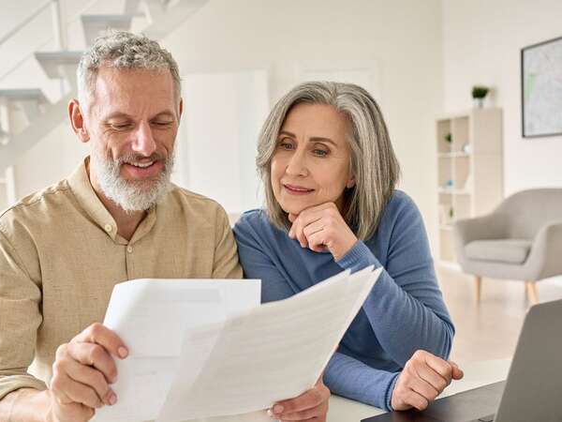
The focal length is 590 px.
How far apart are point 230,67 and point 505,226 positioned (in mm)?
3318

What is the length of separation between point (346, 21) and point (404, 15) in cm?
70

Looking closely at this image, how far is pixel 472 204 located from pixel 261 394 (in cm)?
558

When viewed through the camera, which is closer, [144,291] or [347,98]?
[144,291]

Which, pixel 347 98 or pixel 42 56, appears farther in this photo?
pixel 42 56

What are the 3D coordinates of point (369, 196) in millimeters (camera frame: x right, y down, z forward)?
(215, -35, 1441)

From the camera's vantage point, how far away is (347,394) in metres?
1.18

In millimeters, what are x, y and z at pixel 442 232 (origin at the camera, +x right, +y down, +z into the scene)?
(1890, 247, 6952)

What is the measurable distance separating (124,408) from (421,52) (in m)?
6.81

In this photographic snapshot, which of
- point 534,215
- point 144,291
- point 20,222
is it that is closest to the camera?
point 144,291

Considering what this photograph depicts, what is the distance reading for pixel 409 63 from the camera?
6956mm

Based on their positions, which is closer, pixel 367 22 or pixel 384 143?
pixel 384 143

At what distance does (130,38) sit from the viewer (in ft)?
4.15

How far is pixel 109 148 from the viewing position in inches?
49.9

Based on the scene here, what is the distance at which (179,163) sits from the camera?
6.44m

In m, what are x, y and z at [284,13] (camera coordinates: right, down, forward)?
(0.04, -2.23, 6.69)

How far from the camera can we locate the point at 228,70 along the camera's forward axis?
6.48 m

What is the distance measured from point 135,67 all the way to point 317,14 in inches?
233

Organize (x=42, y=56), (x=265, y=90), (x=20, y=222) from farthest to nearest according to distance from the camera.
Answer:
(x=265, y=90) > (x=42, y=56) > (x=20, y=222)

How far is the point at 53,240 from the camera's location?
1.29 meters

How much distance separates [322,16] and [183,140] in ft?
7.09

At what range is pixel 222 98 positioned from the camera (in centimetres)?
636

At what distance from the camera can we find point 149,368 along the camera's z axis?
2.49ft
